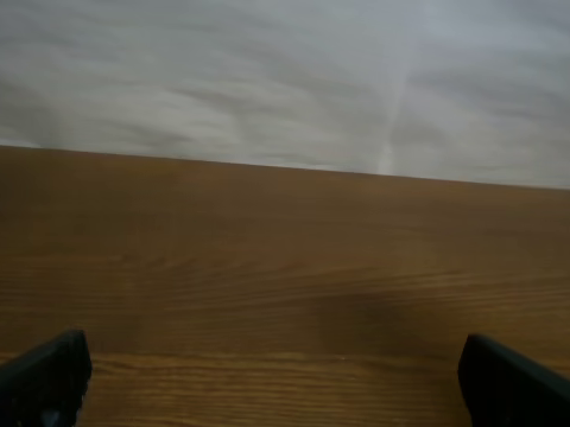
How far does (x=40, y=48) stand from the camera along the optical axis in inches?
20.49

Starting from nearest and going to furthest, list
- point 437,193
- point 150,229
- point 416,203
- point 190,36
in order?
point 150,229
point 190,36
point 416,203
point 437,193

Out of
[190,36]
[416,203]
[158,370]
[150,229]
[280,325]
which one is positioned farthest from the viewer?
[416,203]

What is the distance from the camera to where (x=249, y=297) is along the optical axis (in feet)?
1.200

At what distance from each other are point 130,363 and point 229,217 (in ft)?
0.757

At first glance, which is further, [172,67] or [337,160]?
[337,160]

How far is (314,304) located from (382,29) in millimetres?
414

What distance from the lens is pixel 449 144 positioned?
657mm

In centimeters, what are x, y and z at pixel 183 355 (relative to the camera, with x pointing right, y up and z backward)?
(-8.0, -11.2, -29.9)

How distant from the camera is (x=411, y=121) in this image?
24.83 inches

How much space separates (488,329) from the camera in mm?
372

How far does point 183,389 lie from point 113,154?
0.444 meters

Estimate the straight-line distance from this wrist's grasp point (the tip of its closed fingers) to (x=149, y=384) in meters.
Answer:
0.219

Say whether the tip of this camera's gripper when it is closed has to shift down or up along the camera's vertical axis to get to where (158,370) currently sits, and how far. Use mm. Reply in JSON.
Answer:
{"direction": "down", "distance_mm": 82}

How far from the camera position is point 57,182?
0.504 m

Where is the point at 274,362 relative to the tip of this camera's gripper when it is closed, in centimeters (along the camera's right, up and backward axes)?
(-0.5, -8.3, -20.9)

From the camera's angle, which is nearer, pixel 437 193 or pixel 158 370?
pixel 158 370

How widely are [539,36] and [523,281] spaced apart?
0.383m

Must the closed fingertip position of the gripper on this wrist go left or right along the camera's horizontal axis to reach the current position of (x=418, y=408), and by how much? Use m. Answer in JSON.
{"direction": "right", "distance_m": 0.103}

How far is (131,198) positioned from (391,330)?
13.83 inches

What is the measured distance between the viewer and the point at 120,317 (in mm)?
323

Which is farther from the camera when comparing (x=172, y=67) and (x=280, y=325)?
(x=172, y=67)

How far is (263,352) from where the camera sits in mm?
312

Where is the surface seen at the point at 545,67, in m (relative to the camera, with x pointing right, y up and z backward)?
(0.404, 0.227, -0.606)

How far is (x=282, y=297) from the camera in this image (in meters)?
0.372

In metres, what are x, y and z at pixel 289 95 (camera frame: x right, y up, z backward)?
(0.006, 0.181, -0.591)

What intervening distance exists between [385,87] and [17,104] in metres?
0.556
